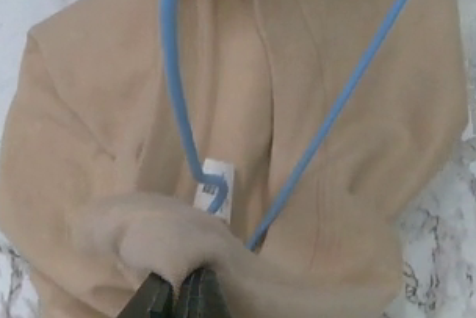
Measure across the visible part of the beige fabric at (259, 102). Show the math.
Physical size ≈ 21.0 cm
Edges: (13, 102), (465, 102)
Size in the image = 465 − 13 = 452 px
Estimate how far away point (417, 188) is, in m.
0.277
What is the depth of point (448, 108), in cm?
27.8
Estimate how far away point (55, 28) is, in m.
0.294
